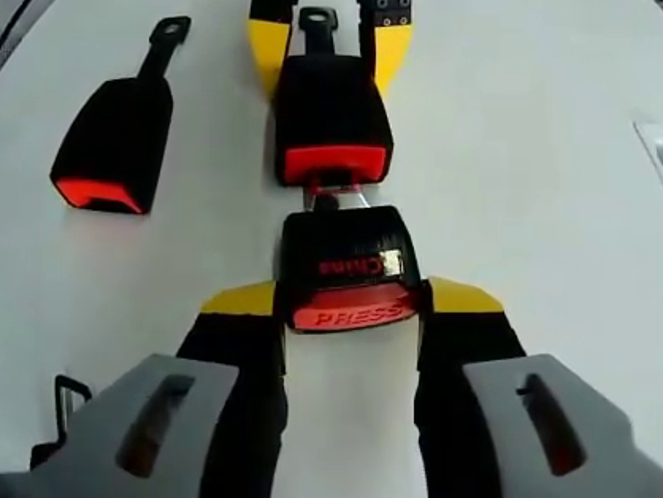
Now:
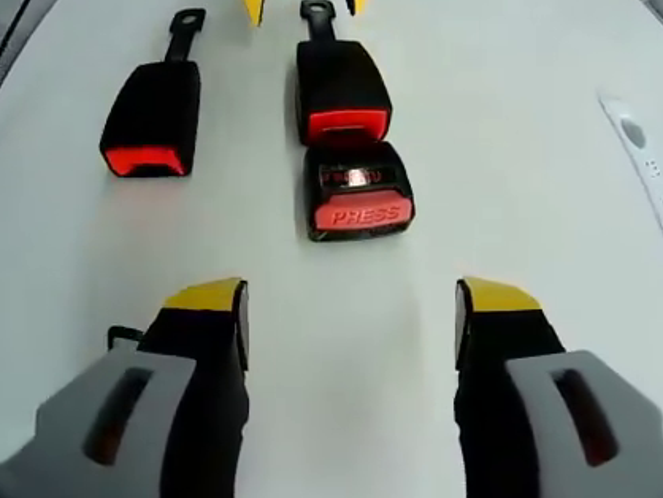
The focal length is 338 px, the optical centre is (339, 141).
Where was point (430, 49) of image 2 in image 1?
[445, 66]
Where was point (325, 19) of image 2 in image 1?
[326, 30]
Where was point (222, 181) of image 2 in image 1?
[186, 221]
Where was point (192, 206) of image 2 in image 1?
[151, 249]
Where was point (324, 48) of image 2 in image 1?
[319, 65]
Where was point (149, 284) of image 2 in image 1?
[103, 331]
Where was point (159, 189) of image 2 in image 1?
[117, 225]
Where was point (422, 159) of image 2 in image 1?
[429, 201]
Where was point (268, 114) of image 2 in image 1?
[247, 142]
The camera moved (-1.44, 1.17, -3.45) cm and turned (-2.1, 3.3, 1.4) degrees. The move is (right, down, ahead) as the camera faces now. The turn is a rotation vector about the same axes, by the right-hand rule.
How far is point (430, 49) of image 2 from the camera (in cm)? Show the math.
Match in image 1: (445, 66)
Lens distortion: small
Without the rotation = (445, 66) rotated by (2.1, -3.3, -1.4) degrees = (423, 52)
Disparity in x = 423 - 430 = -7 px, too small to triangulate
Estimated depth ≈ 25.8 cm
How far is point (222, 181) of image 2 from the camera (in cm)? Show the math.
Match in image 1: (186, 221)
Lens distortion: too large to triangulate
Estimated depth ≈ 17.0 cm
